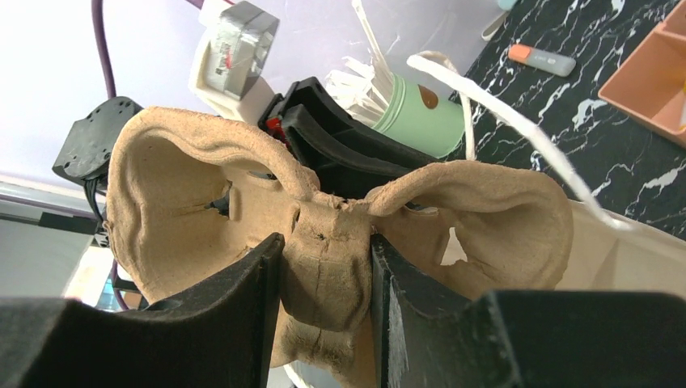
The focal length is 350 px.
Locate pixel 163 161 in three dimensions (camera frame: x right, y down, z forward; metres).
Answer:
(-0.080, -0.016, 0.154)

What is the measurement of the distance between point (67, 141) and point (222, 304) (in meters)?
0.211

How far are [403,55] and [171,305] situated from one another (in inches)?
26.01

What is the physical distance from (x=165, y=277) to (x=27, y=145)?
713 millimetres

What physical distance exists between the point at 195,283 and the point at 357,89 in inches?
17.78

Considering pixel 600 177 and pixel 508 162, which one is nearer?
pixel 600 177

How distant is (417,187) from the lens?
12.3 centimetres

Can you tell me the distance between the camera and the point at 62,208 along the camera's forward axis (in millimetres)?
748

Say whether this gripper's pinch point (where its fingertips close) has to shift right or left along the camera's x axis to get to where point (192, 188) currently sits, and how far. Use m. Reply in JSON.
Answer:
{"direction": "left", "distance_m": 0.065}

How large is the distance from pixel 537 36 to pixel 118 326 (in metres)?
0.633

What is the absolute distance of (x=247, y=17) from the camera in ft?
0.610

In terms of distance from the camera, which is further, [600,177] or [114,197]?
[600,177]

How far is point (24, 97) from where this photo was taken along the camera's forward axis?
0.593 m

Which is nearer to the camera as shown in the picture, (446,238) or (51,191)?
(446,238)

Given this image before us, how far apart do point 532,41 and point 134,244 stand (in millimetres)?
592

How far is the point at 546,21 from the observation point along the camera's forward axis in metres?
0.516

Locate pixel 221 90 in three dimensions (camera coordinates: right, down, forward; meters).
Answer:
(-0.070, -0.061, 0.199)

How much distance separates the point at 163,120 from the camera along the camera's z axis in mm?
130

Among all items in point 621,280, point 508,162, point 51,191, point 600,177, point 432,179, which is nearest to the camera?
point 432,179

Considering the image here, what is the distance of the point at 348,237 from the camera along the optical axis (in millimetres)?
125

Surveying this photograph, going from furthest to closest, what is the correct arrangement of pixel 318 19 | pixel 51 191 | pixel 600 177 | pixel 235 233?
pixel 51 191 → pixel 318 19 → pixel 600 177 → pixel 235 233

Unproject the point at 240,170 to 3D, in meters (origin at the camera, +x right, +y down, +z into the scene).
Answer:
(-0.050, -0.013, 0.169)

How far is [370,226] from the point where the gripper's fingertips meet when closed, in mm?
28

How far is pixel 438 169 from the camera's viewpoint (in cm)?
12.3

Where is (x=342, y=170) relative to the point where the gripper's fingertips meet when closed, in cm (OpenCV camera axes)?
(0.7, -3.5, 7.6)

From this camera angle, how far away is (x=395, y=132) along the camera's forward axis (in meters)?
0.583

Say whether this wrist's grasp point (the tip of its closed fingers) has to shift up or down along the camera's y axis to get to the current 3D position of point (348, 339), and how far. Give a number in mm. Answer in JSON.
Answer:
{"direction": "down", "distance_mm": 37}
